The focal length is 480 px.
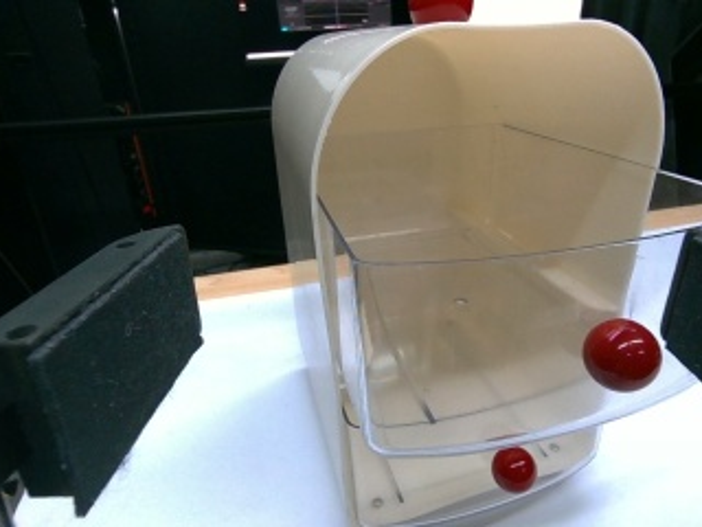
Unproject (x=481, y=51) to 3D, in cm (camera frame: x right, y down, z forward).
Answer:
(7.0, -11.3, 24.7)

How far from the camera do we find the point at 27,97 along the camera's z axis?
4.280 feet

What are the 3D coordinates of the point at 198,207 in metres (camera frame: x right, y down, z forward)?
(-0.639, -0.237, 2.081)

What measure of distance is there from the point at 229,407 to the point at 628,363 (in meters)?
0.265

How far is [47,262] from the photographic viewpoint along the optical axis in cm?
134.4

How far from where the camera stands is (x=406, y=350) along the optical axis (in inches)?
4.42

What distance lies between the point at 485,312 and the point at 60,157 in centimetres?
147.5

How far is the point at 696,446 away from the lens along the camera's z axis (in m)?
0.246

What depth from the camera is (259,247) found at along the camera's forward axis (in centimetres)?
211.9

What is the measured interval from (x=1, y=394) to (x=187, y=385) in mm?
300

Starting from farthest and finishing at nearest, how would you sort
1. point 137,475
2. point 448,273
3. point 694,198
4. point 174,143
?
1. point 174,143
2. point 137,475
3. point 694,198
4. point 448,273

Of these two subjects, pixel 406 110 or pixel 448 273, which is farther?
pixel 406 110

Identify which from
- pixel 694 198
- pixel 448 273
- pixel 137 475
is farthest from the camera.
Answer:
pixel 137 475

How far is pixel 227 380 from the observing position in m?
0.342

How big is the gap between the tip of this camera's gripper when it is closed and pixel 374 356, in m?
0.025

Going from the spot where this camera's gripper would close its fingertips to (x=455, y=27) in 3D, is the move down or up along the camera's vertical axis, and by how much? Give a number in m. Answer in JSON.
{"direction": "up", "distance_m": 0.070}

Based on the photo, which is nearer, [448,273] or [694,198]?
[448,273]

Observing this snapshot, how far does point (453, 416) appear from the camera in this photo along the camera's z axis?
0.122 meters

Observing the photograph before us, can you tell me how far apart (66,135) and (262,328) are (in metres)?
0.922

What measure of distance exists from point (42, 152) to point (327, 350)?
4.605ft

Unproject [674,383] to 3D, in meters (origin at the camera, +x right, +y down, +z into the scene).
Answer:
(0.092, 0.034, 0.127)

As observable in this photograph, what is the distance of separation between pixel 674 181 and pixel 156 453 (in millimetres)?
291

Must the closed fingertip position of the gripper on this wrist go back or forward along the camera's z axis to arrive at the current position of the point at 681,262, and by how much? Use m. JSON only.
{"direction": "back", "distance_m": 0.025}

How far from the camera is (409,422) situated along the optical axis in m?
0.124

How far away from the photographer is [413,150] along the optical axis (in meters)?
0.291

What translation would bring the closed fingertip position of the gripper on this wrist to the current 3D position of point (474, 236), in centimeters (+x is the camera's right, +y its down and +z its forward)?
(5.6, -1.9, 17.7)

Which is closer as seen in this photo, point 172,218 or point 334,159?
point 334,159
